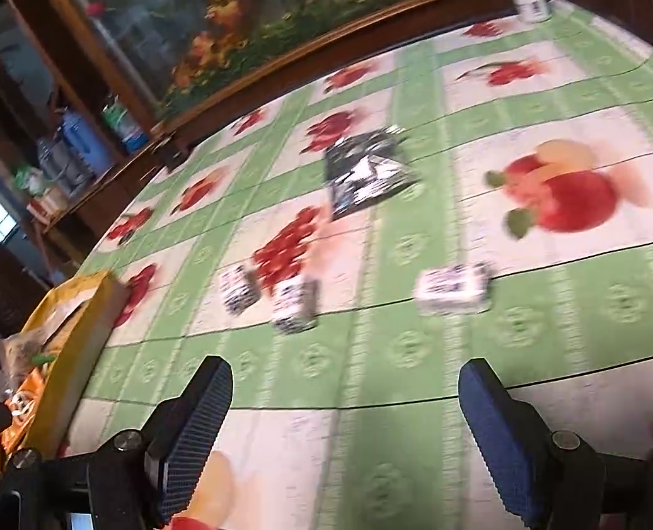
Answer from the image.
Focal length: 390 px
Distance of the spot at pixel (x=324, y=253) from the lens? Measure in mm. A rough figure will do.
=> 259
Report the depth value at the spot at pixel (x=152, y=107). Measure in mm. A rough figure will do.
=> 1437
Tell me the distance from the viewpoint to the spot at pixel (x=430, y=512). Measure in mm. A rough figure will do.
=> 117
